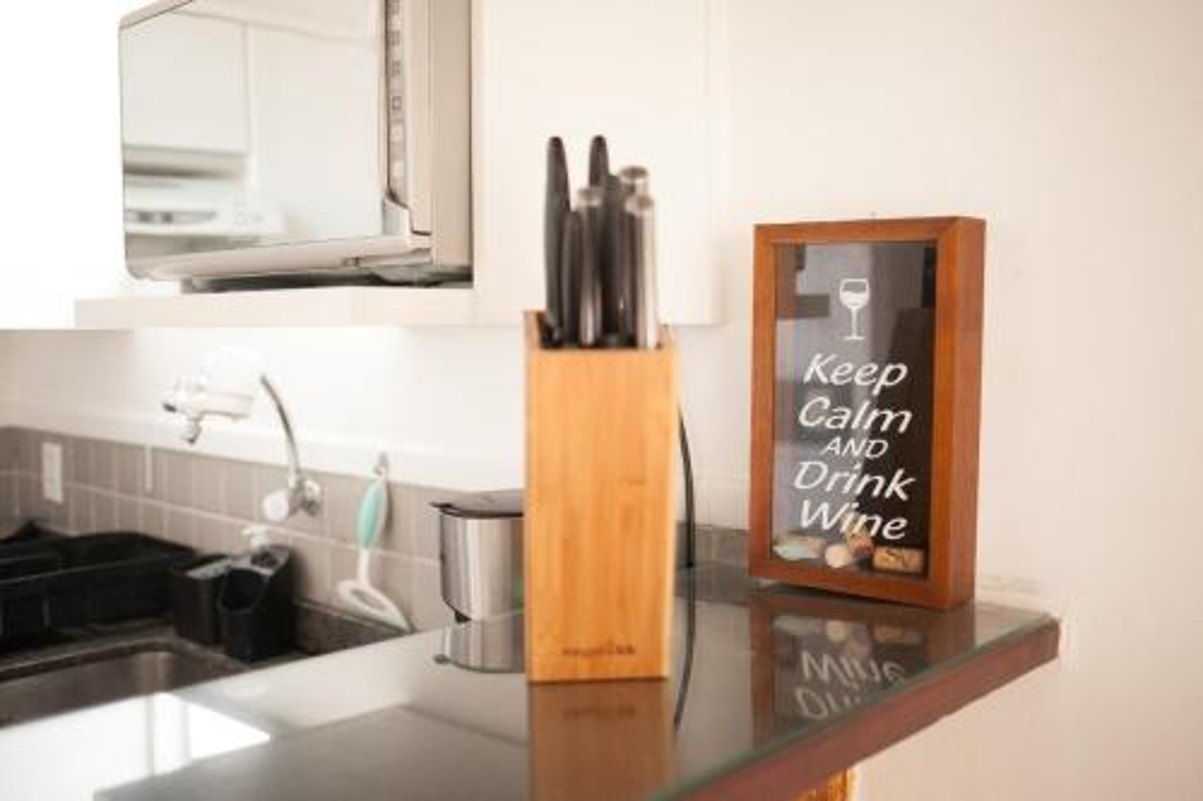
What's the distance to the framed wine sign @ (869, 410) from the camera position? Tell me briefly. 1.6 metres from the camera.
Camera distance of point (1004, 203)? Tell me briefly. Depth: 1.6 metres.
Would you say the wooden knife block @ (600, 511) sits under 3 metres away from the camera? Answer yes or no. Yes.
